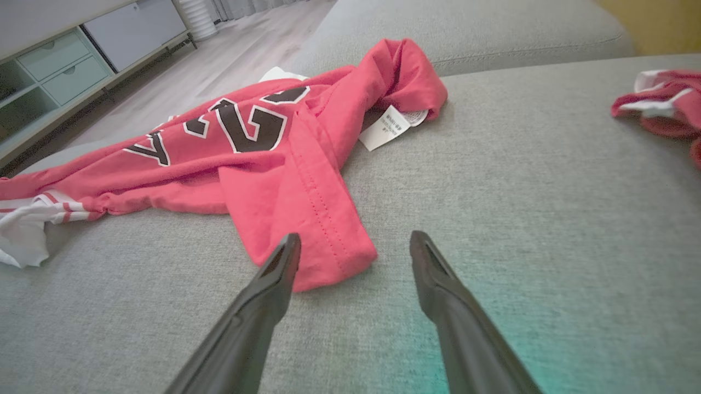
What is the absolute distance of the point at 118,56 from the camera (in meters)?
1.756

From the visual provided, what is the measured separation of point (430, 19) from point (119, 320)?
551 mm

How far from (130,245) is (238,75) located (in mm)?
1782

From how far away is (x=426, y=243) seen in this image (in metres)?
0.098

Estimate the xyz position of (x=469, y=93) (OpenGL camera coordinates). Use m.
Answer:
(0.102, 0.109, -0.231)

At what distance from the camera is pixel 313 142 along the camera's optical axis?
16.8 cm

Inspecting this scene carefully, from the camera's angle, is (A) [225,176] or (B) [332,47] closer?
(A) [225,176]

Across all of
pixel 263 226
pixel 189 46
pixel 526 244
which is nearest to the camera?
pixel 526 244

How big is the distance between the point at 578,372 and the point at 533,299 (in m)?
0.028

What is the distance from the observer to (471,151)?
175mm

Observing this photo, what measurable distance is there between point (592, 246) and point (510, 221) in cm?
3.5

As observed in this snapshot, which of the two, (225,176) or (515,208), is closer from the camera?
(515,208)

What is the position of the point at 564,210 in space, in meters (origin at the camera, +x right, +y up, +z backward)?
(0.107, 0.004, -0.133)

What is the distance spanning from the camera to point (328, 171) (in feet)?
0.499

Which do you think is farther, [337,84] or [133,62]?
[133,62]

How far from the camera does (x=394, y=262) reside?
0.133 metres

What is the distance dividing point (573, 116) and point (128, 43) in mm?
2642

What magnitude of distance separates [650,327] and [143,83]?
282.4 centimetres

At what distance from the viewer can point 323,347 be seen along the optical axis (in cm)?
11.5

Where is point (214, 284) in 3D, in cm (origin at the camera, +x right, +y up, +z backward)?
(-7.4, -3.6, -14.7)

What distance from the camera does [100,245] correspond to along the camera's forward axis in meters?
0.192

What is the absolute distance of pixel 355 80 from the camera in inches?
7.95

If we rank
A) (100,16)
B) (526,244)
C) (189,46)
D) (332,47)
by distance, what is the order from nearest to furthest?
(526,244), (332,47), (100,16), (189,46)
